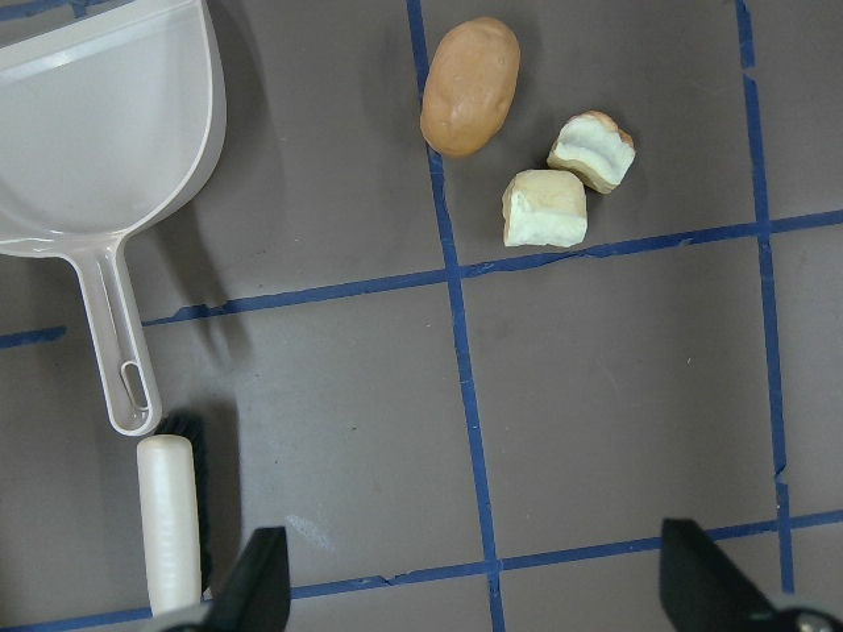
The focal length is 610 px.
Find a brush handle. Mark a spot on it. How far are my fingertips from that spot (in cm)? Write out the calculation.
Where the fingertips would meet: pixel (469, 536), depth ≈ 16.0 cm
Brush handle: pixel (165, 454), depth ≈ 42.4 cm
Forward = object depth - fingertip depth = 42.4 - 16.0 = 26.4 cm
Right of the fingertips ≈ -19.1 cm
Down from the fingertips ≈ 3.8 cm
Distance = √(forward² + right² + down²) = √(26.4² + (-19.1)² + 3.8²) = 32.8 cm
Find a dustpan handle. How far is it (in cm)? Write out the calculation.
Position in the image: (133, 400)
Edges: (96, 247), (143, 432)
Size in the image = √((143 - 96)² + (432 - 247)²) = 191 px
Physical size ≈ 12.6 cm
Distance = focal length · physical size / size in the image = 610 · 12.6 / 191 = 40.2 cm
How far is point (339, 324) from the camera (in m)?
0.47
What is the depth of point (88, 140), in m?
0.45
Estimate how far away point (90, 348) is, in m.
0.47
